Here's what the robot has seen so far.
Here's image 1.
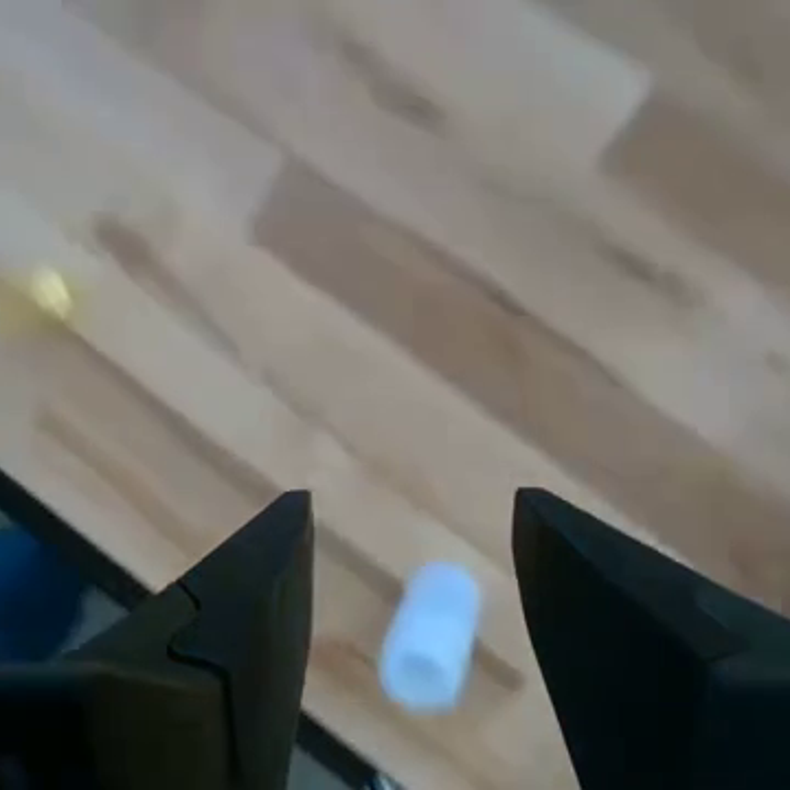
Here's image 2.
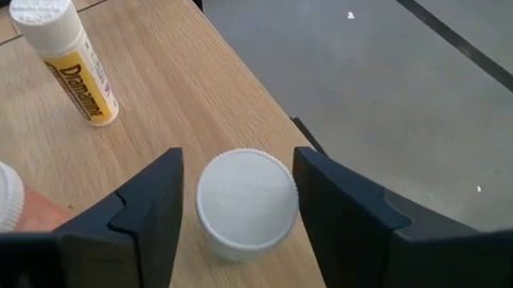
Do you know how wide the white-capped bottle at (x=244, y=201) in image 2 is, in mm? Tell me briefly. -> Roughly 26 mm.
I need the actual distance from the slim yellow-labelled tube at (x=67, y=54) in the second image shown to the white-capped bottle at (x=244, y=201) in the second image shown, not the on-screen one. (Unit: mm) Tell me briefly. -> I'd say 75 mm.
